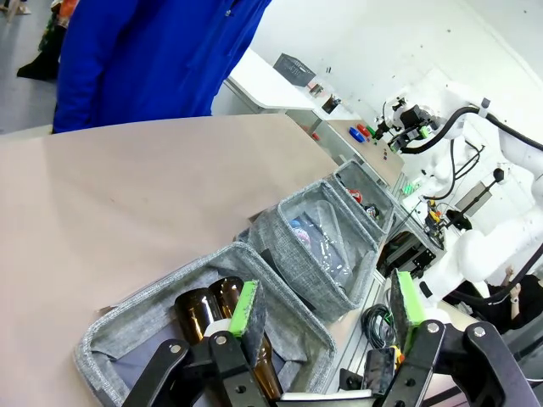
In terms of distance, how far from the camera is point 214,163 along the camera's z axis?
0.710m

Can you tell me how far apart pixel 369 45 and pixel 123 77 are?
2.064 metres

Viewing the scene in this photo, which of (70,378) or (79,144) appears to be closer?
(70,378)

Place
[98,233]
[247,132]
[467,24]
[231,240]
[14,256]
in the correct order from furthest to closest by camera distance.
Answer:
[467,24] → [247,132] → [231,240] → [98,233] → [14,256]

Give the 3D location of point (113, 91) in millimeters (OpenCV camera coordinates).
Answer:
(-341, -252, 571)

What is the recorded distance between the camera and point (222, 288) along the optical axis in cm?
41.1

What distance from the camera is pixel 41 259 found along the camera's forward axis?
30.0cm

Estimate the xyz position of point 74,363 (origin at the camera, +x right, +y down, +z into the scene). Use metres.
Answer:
(-0.214, 0.169, 0.255)

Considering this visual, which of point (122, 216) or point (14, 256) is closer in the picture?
point (14, 256)

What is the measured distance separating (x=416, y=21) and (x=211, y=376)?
252.9 centimetres

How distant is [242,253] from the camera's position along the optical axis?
44.9cm

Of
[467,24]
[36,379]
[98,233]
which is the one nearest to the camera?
[36,379]

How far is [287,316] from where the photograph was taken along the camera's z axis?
439 millimetres

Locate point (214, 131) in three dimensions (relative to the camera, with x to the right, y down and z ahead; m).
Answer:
(-0.156, -0.211, 0.816)

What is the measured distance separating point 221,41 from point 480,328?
0.723m

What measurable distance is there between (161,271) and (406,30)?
2363mm

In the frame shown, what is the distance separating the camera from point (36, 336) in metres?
0.241

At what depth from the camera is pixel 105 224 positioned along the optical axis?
0.404m

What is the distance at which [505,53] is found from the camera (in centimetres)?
160.7

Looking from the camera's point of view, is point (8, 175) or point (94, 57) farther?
point (94, 57)

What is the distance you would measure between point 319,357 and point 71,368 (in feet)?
1.048

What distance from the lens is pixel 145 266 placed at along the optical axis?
1.334 feet

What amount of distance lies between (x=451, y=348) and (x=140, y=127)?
664 millimetres
